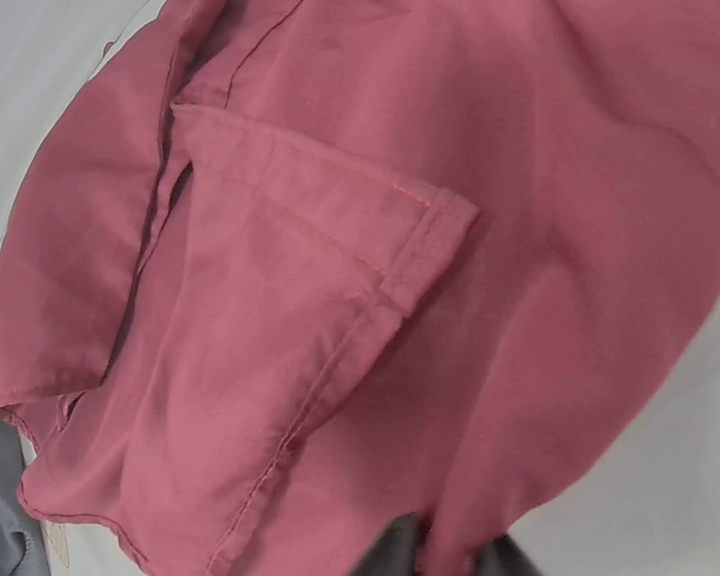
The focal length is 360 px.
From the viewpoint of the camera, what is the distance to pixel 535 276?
8.1 cm

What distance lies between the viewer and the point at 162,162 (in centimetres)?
17.0

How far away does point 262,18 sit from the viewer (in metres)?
0.180

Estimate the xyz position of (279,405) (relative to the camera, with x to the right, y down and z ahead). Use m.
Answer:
(-0.020, 0.028, 0.085)

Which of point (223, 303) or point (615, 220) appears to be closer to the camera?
point (615, 220)

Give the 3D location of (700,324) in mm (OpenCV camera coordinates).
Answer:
(89, 7, 69)

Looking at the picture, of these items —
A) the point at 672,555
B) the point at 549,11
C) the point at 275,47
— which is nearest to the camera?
the point at 672,555

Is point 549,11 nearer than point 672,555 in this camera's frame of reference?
No

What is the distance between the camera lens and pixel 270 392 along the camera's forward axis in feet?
0.285

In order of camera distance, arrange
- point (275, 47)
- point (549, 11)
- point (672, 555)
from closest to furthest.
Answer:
point (672, 555) → point (549, 11) → point (275, 47)

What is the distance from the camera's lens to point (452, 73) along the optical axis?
0.097 m

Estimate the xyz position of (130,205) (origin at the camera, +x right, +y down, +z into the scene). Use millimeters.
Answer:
(-113, -42, 166)

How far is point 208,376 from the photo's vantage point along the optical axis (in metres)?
0.102

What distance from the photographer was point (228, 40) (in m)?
0.183

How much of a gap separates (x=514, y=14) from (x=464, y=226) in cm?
7.7

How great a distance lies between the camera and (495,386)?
0.261 feet

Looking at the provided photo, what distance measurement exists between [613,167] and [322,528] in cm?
12.7

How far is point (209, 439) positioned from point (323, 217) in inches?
2.64

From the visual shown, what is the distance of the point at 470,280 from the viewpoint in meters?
0.087

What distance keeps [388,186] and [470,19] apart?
0.069 meters

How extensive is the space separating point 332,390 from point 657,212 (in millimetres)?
91

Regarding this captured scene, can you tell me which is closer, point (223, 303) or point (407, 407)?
point (407, 407)

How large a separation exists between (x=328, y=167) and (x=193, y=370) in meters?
0.073
